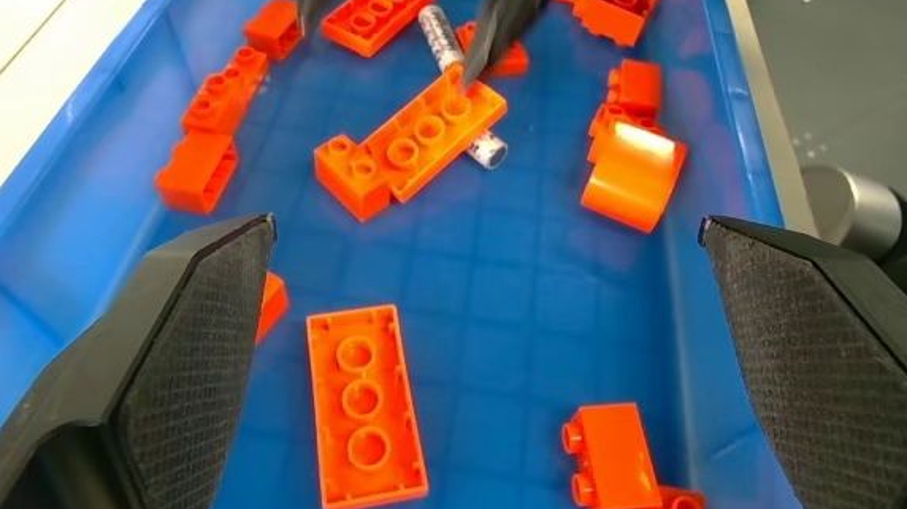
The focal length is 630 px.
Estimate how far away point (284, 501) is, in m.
0.185
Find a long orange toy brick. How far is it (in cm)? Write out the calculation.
Pixel: (365, 419)
Edges: (344, 312), (376, 504)
Size in the image = sqrt((376 - 344)^2 + (504 - 312)^2) = 195 px
True size ≈ 6.0 cm
Distance = focal length * true size / size in the image = 630 * 6.0 / 195 = 19.4 cm
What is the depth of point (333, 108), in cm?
28.6
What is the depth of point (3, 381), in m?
0.177
